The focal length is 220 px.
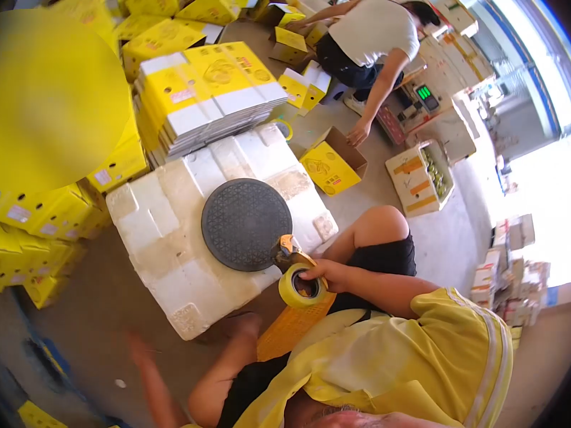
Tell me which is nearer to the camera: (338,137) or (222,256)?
(222,256)

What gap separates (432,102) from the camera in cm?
119.9

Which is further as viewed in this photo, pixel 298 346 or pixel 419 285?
pixel 298 346

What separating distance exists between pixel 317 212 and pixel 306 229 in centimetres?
7.0

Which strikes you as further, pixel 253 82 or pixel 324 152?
pixel 324 152

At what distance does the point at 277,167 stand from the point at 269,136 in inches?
4.24

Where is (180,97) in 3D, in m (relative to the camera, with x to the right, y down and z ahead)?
(-0.259, -0.294, 0.446)

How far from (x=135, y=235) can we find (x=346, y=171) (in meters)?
0.820

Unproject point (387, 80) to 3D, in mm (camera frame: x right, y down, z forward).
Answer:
(473, -596, 769)

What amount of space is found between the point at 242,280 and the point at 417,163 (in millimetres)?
1182

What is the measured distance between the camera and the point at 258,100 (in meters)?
0.552

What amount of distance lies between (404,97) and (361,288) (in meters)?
1.972

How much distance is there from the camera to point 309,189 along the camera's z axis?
0.687 metres

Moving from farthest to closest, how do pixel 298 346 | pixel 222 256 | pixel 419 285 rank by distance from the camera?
pixel 222 256, pixel 298 346, pixel 419 285

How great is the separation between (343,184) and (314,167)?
0.154m

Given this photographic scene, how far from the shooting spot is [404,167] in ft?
3.955

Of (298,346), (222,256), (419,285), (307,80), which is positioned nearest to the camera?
(419,285)

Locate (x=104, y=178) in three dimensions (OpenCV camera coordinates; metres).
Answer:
(-0.415, -0.082, 0.371)

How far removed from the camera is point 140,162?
0.442 m

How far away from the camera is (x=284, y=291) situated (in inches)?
18.05

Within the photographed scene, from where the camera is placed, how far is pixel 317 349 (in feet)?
1.193

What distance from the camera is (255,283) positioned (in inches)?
21.79

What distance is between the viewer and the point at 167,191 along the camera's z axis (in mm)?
499
